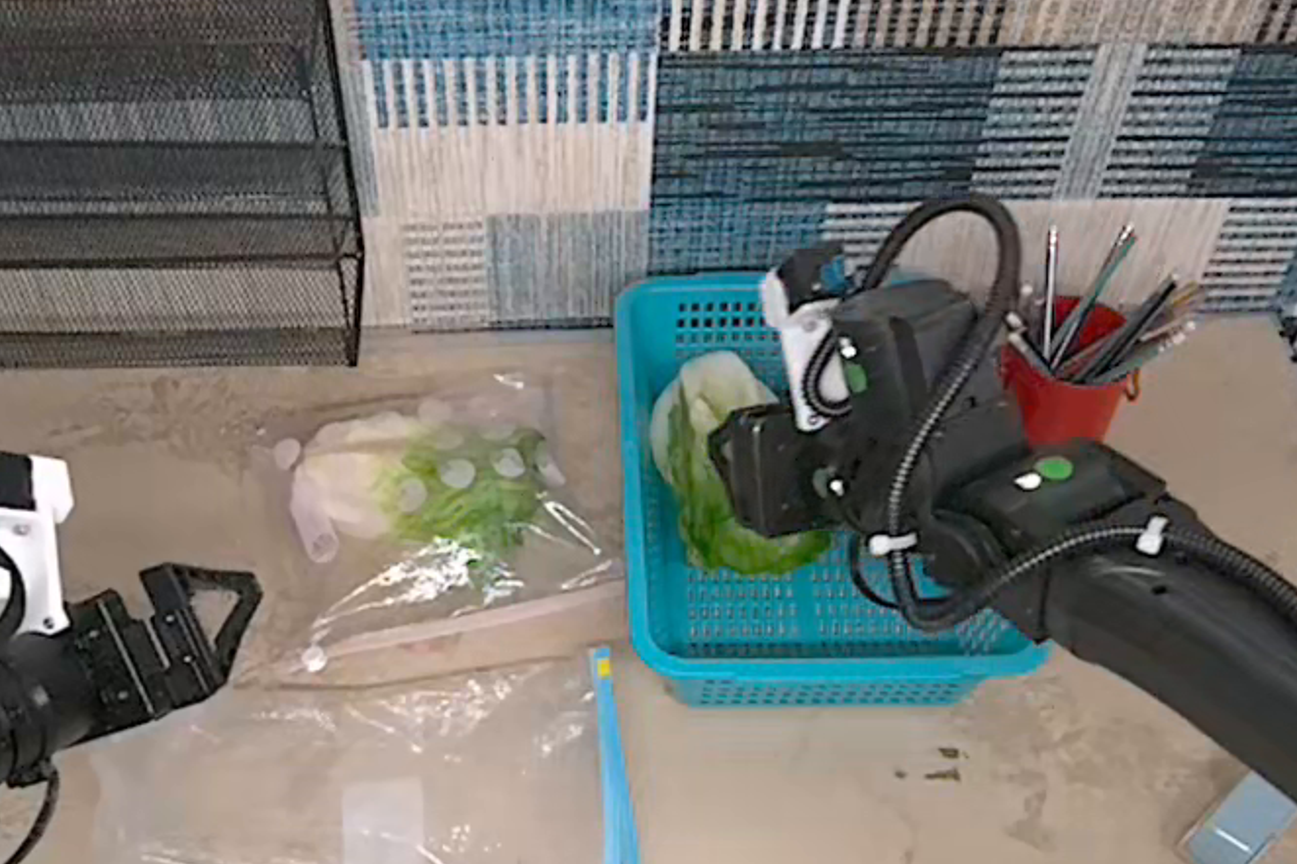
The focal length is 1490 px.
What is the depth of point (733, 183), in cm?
116.6
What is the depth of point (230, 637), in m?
0.73
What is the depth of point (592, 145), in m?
1.13
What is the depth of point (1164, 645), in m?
0.57
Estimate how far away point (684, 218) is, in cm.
119.0
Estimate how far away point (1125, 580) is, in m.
0.58
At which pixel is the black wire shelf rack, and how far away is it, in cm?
(28, 132), 111.4 cm
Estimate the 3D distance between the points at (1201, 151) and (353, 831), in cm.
81.3
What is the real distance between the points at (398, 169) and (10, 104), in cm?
28.6
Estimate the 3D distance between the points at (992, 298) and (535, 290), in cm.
62.6
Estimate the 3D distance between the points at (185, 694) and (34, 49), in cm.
56.9
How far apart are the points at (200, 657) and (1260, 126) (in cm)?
89.4
